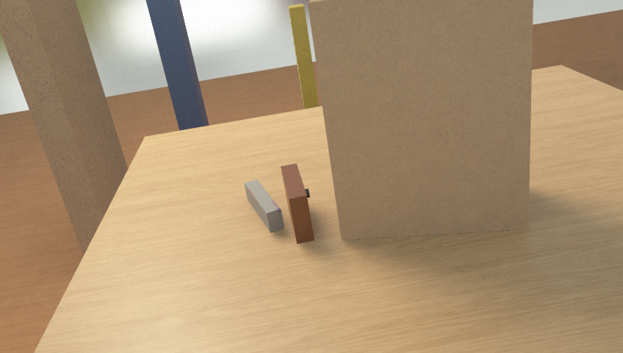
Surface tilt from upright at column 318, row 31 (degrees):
0 degrees
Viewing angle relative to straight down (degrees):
66 degrees
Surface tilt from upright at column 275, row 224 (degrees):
0 degrees
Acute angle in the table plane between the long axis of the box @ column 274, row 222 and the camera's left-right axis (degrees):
69 degrees
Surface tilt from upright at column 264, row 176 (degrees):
90 degrees
